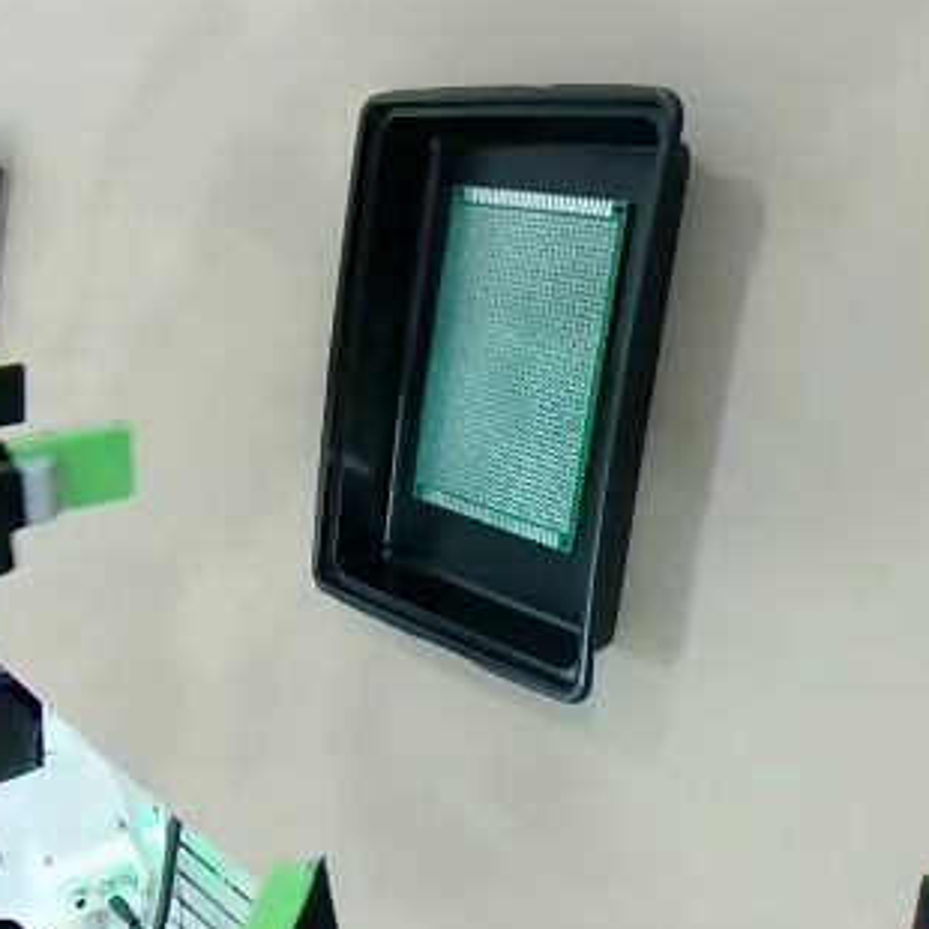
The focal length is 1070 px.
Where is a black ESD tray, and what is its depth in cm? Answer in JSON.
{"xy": [519, 606], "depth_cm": 38.2}
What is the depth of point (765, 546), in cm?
32.4
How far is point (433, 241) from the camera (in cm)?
38.5
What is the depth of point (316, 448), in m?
0.444
